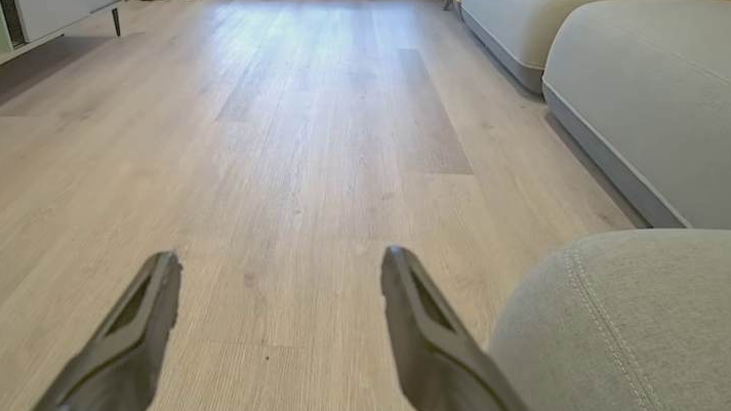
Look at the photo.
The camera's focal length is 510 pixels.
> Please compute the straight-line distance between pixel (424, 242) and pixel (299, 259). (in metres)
I'd say 0.260 m.
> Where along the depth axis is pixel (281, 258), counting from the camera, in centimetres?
The camera is 99.6 cm from pixel (281, 258).
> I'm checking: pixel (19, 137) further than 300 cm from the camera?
No
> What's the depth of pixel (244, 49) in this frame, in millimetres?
The depth is 2323 mm.
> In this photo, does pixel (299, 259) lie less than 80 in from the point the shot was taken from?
Yes
